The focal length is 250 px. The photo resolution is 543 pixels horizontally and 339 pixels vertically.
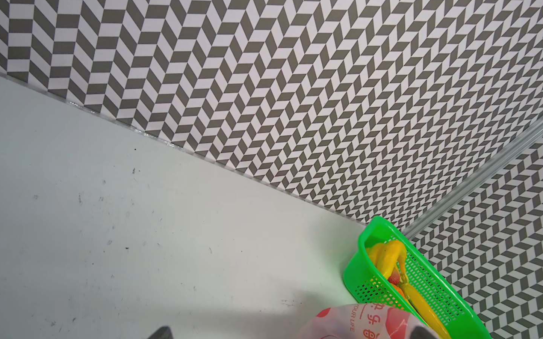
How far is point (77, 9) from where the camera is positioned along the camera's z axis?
0.434m

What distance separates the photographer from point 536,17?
53.0 cm

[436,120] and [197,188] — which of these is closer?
[197,188]

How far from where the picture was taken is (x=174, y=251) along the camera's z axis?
14.46 inches

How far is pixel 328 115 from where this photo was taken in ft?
1.968

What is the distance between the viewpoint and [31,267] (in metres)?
0.267

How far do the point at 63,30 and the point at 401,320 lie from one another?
0.623m

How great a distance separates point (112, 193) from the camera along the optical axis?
1.267 feet

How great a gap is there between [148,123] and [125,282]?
328 mm

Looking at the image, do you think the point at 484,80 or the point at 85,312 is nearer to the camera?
the point at 85,312

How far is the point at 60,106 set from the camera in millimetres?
444

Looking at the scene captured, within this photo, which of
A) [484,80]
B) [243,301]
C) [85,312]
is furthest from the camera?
[484,80]

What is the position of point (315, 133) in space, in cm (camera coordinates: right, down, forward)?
(11.2, -7.8, 62.1)

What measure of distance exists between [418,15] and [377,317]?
521mm

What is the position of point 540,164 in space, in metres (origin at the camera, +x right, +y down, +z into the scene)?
(0.774, -0.016, 0.682)

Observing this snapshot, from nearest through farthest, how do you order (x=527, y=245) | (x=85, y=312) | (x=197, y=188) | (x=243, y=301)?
(x=85, y=312) < (x=243, y=301) < (x=197, y=188) < (x=527, y=245)

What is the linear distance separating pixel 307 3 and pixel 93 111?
432 millimetres

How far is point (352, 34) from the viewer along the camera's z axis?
1.674 feet

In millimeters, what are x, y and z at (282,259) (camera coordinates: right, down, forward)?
(23, 169, 480)

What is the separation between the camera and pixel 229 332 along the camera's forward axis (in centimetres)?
32.1

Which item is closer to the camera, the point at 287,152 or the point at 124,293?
the point at 124,293

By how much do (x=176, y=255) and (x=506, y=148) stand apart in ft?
3.130

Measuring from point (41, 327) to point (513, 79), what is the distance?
953 mm
